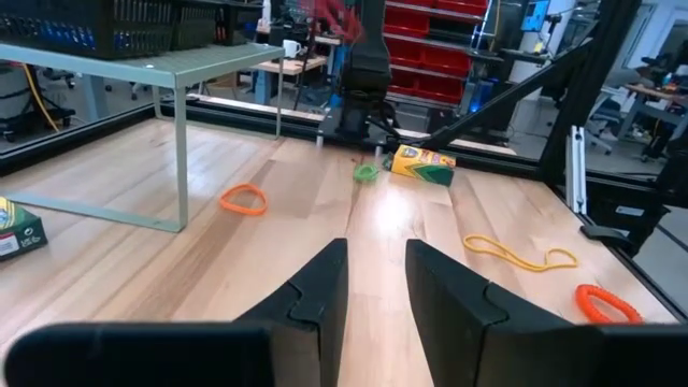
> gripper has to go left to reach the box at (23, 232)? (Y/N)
Y.
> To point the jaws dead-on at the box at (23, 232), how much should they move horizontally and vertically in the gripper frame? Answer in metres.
0.27 to the left / 0.07 down
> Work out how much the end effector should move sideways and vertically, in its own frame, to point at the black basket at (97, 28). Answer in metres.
0.20 to the left / 0.09 up
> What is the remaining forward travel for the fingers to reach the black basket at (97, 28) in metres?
0.19
